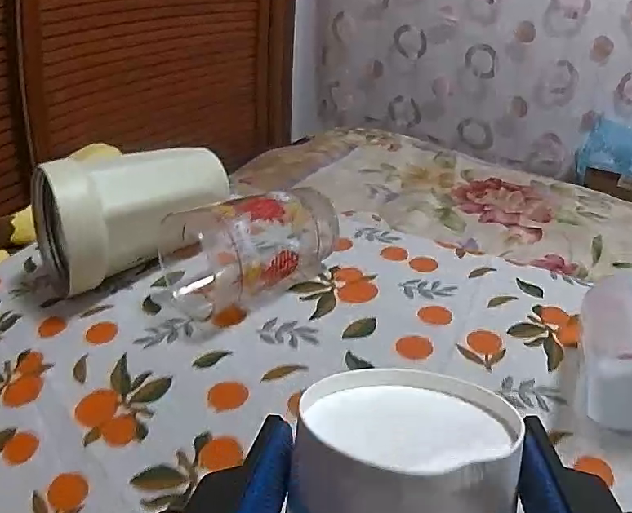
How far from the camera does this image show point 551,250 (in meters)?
0.961

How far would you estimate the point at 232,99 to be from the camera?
1274 millimetres

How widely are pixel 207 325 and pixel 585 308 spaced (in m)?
0.218

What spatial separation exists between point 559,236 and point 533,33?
1.191m

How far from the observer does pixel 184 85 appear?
111.2 centimetres

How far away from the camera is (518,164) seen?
2008 millimetres

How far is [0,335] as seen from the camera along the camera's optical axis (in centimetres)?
28.5

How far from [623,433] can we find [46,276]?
1.299ft

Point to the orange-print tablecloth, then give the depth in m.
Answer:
(22, 440), 0.210 m

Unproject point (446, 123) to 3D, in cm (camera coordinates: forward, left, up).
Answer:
(210.7, -55.3, 59.3)

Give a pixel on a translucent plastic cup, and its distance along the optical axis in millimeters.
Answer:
(630,367), 186 millimeters

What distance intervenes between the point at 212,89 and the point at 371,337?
1070 mm

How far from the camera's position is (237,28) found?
1200 mm

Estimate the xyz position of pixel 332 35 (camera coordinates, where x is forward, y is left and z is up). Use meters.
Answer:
(2.200, -0.046, 1.036)

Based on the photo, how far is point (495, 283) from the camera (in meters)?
0.333

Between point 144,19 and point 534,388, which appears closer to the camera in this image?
point 534,388

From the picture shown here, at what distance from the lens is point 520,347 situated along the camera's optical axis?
269mm

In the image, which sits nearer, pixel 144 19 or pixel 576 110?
pixel 144 19

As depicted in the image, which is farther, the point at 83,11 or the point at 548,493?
the point at 83,11
